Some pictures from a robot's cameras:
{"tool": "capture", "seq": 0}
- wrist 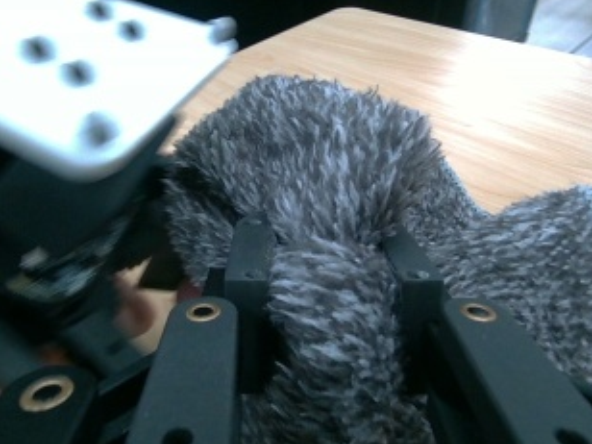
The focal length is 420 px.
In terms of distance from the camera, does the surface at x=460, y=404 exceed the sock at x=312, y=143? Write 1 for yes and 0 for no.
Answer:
0
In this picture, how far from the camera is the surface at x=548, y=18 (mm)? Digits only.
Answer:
2081
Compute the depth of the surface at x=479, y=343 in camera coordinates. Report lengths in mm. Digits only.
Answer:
64
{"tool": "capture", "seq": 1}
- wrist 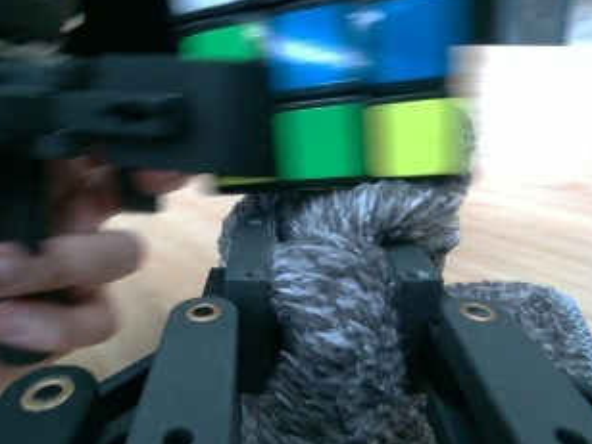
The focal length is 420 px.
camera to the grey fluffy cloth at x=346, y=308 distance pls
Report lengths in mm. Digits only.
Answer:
75
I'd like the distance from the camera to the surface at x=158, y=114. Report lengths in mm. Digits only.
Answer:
77
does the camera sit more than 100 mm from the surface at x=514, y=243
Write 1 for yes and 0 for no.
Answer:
1
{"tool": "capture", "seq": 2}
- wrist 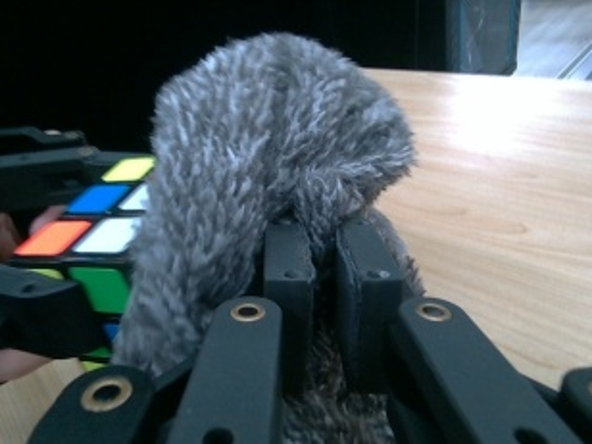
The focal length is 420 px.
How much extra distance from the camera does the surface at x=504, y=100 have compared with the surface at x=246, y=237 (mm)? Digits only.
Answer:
348
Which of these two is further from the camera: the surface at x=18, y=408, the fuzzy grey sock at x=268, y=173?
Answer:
surface at x=18, y=408
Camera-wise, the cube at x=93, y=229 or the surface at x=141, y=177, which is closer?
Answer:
cube at x=93, y=229
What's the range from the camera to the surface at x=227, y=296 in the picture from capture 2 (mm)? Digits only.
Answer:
82
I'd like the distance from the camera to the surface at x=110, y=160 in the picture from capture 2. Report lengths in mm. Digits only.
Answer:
147
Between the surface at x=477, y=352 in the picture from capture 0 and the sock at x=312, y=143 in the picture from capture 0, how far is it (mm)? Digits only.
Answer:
58
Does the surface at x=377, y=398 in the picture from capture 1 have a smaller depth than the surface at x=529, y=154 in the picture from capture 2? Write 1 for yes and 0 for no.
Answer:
1
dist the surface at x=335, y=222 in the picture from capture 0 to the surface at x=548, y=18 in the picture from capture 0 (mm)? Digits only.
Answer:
2548
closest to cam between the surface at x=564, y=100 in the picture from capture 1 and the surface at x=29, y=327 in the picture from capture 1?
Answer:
surface at x=29, y=327 in the picture from capture 1
